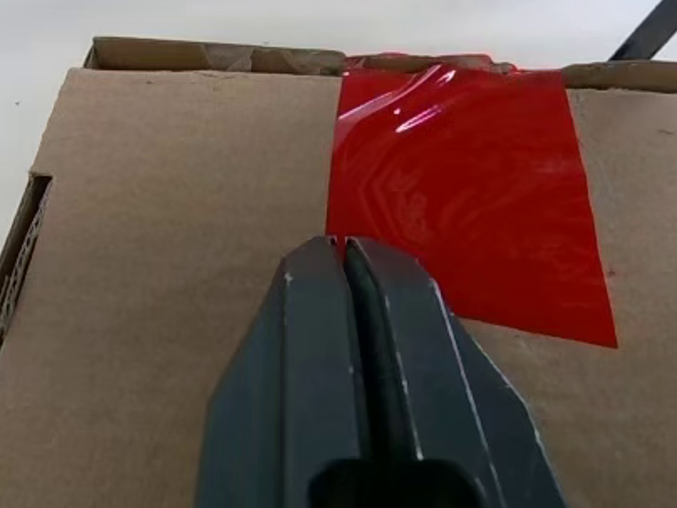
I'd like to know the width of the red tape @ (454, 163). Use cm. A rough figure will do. 4
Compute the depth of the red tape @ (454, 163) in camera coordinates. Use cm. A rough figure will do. 12
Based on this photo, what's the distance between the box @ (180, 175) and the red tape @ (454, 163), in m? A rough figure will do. 0.05
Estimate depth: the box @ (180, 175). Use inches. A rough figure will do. 4
